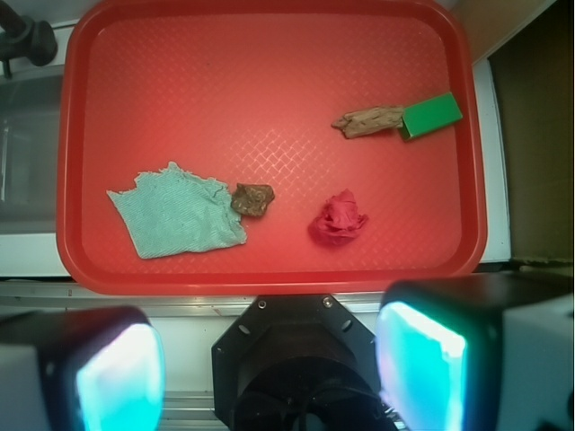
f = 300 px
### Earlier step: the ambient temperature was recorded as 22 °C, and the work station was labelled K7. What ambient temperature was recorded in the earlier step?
22 °C

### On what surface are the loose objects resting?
A red tray

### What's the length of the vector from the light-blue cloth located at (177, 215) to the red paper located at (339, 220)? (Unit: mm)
147

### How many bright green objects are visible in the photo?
One

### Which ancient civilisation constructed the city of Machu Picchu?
The Inca

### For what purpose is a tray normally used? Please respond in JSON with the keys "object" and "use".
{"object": "tray", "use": "holding or carrying items"}

